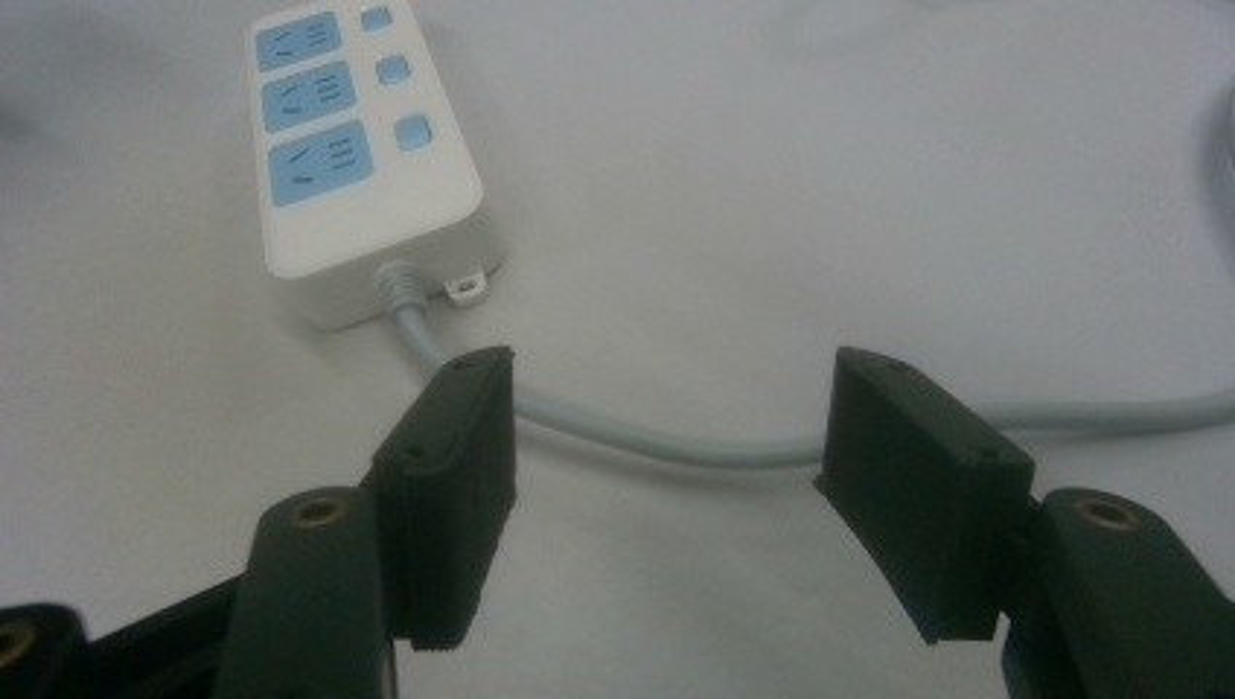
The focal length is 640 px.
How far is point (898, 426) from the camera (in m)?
0.08
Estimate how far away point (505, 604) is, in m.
0.16
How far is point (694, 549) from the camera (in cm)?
16.1
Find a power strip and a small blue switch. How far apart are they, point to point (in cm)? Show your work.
Power strip: pixel (371, 193), depth ≈ 20.4 cm
Small blue switch: pixel (415, 132), depth ≈ 21.8 cm
Offset across the image ≈ 2.6 cm
Depth offset = 21.8 - 20.4 = 1.4 cm
Straight-line distance = sqrt(offset across the image^2 + depth offset^2) = sqrt(2.6^2 + 1.4^2) = 3.0 cm
